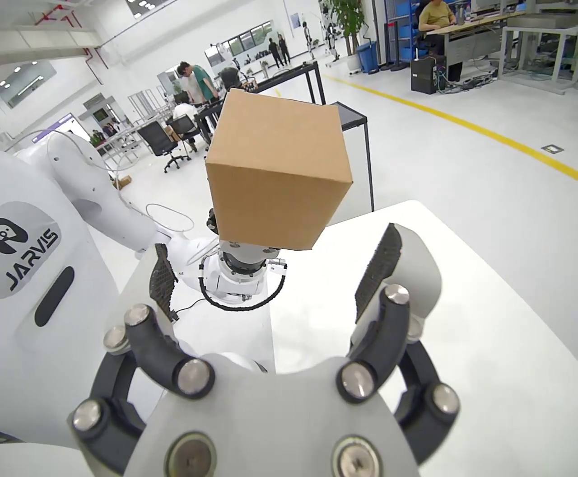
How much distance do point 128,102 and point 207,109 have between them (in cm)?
570.9

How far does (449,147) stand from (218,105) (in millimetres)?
2198

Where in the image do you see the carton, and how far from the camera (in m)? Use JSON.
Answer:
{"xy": [275, 180], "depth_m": 0.120}

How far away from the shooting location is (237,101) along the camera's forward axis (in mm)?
143

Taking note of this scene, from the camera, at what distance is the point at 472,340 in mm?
434

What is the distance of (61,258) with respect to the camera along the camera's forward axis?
217mm

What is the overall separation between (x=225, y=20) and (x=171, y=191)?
184.64 inches

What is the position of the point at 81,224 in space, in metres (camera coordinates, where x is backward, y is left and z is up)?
(-0.270, 0.260, 0.010)

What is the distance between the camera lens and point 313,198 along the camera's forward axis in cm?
13.0

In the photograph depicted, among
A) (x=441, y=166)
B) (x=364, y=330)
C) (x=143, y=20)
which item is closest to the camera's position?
(x=364, y=330)

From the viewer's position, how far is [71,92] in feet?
15.033

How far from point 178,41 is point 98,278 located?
6.951m

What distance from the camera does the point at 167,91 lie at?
17.787 ft

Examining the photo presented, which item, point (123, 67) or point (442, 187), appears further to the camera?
point (123, 67)

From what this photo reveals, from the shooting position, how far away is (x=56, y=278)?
213mm

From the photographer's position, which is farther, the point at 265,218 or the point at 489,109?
the point at 489,109

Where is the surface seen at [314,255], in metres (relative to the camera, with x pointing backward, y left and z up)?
(-0.754, -0.112, -0.084)

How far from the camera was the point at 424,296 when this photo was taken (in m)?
0.077
